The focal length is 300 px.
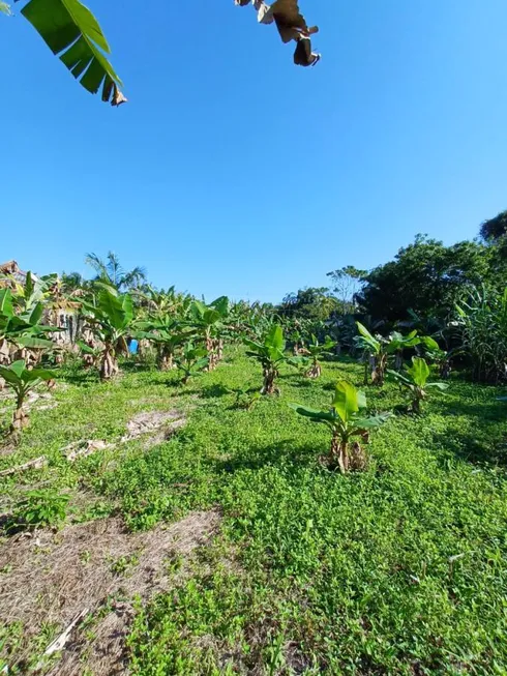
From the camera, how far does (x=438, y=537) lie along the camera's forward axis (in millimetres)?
2453

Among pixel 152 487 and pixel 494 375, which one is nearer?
pixel 152 487

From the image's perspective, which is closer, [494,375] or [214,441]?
[214,441]

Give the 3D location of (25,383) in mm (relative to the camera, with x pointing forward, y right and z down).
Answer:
(4555, -3409, 680)

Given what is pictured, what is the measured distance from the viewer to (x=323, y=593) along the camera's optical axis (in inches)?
78.6

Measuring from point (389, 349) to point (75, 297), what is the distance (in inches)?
340

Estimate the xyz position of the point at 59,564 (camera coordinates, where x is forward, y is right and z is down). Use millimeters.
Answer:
(2260, -1438, 1680)

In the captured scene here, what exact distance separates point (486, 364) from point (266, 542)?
31.3 ft

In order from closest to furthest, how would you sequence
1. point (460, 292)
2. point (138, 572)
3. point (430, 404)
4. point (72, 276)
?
point (138, 572), point (430, 404), point (460, 292), point (72, 276)

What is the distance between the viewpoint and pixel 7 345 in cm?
702

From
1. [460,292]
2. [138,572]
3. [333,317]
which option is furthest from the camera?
[333,317]

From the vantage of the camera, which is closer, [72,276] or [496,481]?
[496,481]

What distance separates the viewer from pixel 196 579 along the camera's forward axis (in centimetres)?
212

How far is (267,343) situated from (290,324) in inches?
548

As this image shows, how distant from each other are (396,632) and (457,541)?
3.40 ft

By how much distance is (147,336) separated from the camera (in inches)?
322

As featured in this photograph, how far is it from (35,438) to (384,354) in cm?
713

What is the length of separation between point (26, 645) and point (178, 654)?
884mm

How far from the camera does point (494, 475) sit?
3449 mm

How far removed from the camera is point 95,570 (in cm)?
220

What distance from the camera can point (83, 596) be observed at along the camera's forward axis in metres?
2.01

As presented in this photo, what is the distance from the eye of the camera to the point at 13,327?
5.90 m

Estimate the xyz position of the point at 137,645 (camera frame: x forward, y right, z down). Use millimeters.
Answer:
(1678, -641, 1691)
